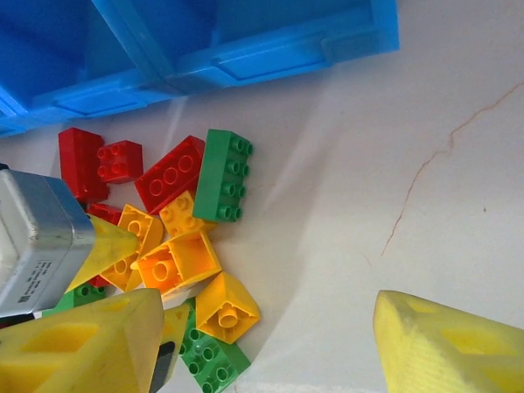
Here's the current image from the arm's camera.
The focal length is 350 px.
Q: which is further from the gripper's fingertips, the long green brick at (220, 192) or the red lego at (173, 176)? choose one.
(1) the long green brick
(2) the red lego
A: (2) the red lego
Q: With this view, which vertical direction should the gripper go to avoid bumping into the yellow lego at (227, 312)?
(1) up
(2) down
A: (1) up
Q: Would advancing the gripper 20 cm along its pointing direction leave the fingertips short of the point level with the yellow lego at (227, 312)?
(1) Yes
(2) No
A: (2) No
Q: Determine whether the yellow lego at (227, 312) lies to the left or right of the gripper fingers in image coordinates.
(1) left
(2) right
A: (1) left
